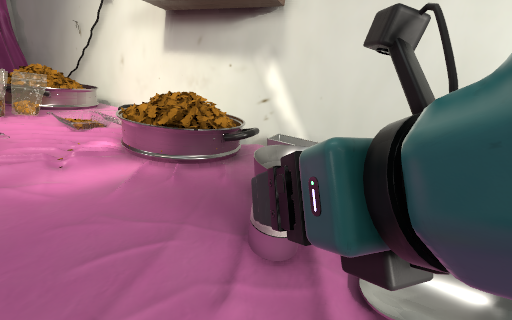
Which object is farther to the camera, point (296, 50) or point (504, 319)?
point (296, 50)

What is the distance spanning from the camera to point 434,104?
0.278 ft

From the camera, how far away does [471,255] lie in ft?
0.211

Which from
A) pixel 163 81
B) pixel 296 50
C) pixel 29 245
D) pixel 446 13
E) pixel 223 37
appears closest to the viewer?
pixel 29 245

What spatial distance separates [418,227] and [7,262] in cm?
32.3

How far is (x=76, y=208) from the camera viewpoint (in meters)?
0.293

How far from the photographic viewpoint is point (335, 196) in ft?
0.314

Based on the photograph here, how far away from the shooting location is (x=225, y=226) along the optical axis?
0.297 meters

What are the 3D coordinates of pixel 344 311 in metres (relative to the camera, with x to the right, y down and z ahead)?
(0.080, 0.137, 0.201)

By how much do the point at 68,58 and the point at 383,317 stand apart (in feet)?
5.305

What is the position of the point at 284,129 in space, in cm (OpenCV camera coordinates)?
(8.9, -9.5, 69.0)

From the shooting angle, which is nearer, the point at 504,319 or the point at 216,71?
the point at 504,319

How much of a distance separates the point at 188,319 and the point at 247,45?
69.8cm

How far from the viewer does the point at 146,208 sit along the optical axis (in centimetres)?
31.3

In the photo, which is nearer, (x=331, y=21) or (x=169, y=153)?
(x=169, y=153)

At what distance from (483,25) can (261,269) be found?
2.043ft

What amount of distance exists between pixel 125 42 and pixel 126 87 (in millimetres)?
184

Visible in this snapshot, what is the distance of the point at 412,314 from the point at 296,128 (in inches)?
20.67

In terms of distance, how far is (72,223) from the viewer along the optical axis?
0.264 metres

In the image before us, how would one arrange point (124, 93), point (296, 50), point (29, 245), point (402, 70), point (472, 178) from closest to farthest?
point (472, 178), point (402, 70), point (29, 245), point (296, 50), point (124, 93)

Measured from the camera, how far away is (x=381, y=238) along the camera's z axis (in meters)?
0.095

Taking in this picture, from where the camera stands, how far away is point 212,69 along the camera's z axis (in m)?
0.764

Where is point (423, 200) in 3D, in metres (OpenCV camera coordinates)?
(0.054, 0.013, 0.072)
